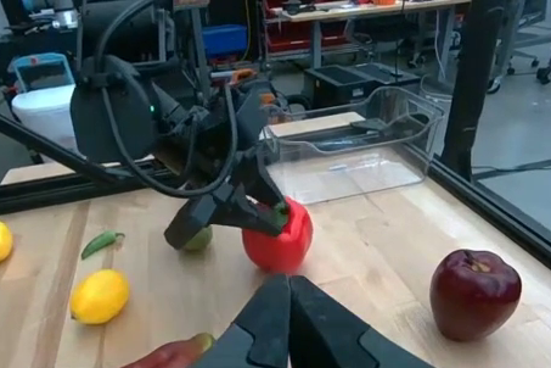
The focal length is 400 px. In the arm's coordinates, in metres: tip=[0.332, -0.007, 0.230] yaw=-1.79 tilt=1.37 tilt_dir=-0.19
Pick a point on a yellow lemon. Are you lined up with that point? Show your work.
Yellow lemon: at (101, 293)
Spot straight below the gripper: below the picture
Offset right in the picture ≈ -0.197 m
Offset up in the picture ≈ 0.221 m
Picture right, in the arm's axes = (cos(yaw), sin(yaw)) = (cos(-1.79), sin(-1.79)) = (-0.217, -0.976)
Picture up, in the arm's axes = (-sin(yaw), cos(yaw)) = (0.976, -0.217)
Move = offset right × picture right + offset up × picture up = -0.197 × (-0.217, -0.976) + 0.221 × (0.976, -0.217) = (0.258, 0.144) m
Target = tip + move = (0.332, -0.007) + (0.258, 0.144) = (0.590, 0.137) m
Length of the move = √(0.258² + 0.144²) = 0.295 m
Lined up (within 0.02 m)? 0.295 ≥ 0.02, so no
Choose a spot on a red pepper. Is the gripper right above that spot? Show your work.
Red pepper: at (274, 251)
Spot straight below the gripper: below the picture
Offset right in the picture ≈ -0.018 m
Offset up in the picture ≈ 0.259 m
Picture right, in the arm's axes = (cos(yaw), sin(yaw)) = (cos(-1.79), sin(-1.79)) = (-0.217, -0.976)
Picture up, in the arm's axes = (-sin(yaw), cos(yaw)) = (0.976, -0.217)
Move = offset right × picture right + offset up × picture up = -0.018 × (-0.217, -0.976) + 0.259 × (0.976, -0.217) = (0.257, -0.039) m
Target = tip + move = (0.332, -0.007) + (0.257, -0.039) = (0.589, -0.046) m
Length of the move = √(0.257² + (-0.039)²) = 0.260 m
Lined up (within 0.02 m)? 0.260 ≥ 0.02, so no
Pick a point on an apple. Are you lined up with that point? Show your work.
Apple: at (477, 282)
Spot straight below the gripper: below the picture
Offset right in the picture ≈ 0.152 m
Offset up in the picture ≈ 0.170 m
Picture right, in the arm's axes = (cos(yaw), sin(yaw)) = (cos(-1.79), sin(-1.79)) = (-0.217, -0.976)
Picture up, in the arm's axes = (-sin(yaw), cos(yaw)) = (0.976, -0.217)
Move = offset right × picture right + offset up × picture up = 0.152 × (-0.217, -0.976) + 0.170 × (0.976, -0.217) = (0.133, -0.185) m
Target = tip + move = (0.332, -0.007) + (0.133, -0.185) = (0.465, -0.192) m
Length of the move = √(0.133² + (-0.185)²) = 0.228 m
Lined up (within 0.02 m)? 0.228 ≥ 0.02, so no
